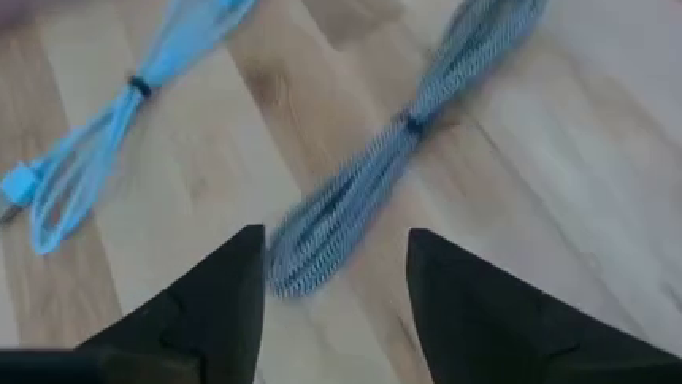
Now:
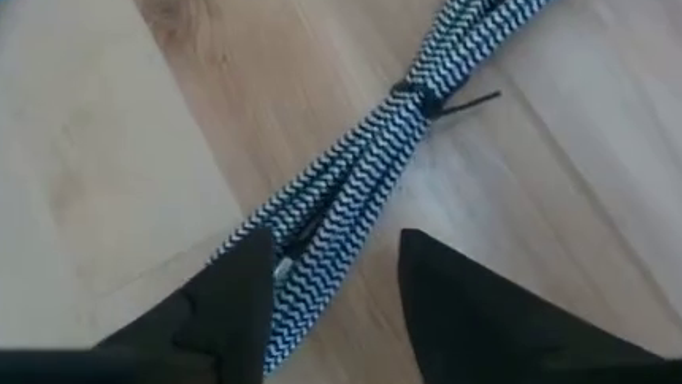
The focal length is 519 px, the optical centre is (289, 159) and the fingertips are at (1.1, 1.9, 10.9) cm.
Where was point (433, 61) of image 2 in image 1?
[417, 101]
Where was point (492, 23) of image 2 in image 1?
[452, 78]
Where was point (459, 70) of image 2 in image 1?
[431, 105]
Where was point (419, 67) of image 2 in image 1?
[408, 104]
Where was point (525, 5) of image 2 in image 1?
[470, 69]
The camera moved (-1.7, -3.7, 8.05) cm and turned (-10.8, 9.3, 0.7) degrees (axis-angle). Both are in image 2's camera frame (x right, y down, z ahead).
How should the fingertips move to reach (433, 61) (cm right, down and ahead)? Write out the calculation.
In image 1: (417, 101)
Lens distortion: small
With the camera's turn undone = (417, 101) rotated by (10.8, -9.3, -0.7) degrees = (332, 0)
Disparity in x = 332 - 433 = -101 px
Pixels from centre = 332 - 289 = 43 px
Depth = (focal length * move right - pixels from centre * move ahead) / disparity = (519 * (-1.7) - 43 * 8.05) / (-101) = (-882.3 - 346.15) / (-101) = -1228.45 / (-101) = 12.2 cm
Right of the camera = (x - centre x) * depth / focal length = (433 - 289) * 12.2 / 519 = 3.4 cm
Down from the camera = (y - centre y) * depth / focal length = (61 - 159) * 12.2 / 519 = -2.3 cm
Offset = (right, down, depth) - fingertips = (3.4, -2.3, 12.2) - (1.1, 1.9, 10.9) = (2.3, -4.2, 1.3) cm
Would closing now pinch that exact spot? no
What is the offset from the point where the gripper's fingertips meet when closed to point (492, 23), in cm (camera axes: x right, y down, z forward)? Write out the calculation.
In image 1: (452, 78)
Lens distortion: small
With the camera's turn undone = (452, 78) rotated by (10.8, -9.3, -0.7) degrees = (367, -23)
Disparity in x = 367 - 492 = -125 px
Pixels from centre = 367 - 289 = 78 px
Depth = (focal length * move right - pixels from centre * move ahead) / disparity = (519 * (-1.7) - 78 * 8.05) / (-125) = (-882.3 - 627.9) / (-125) = -1510.2 / (-125) = 12.1 cm
Right of the camera = (x - centre x) * depth / focal length = (492 - 289) * 12.1 / 519 = 4.7 cm
Down from the camera = (y - centre y) * depth / focal length = (23 - 159) * 12.1 / 519 = -3.2 cm
Offset = (right, down, depth) - fingertips = (4.7, -3.2, 12.1) - (1.1, 1.9, 10.9) = (3.6, -5.1, 1.2) cm
Would closing now pinch that exact spot? no
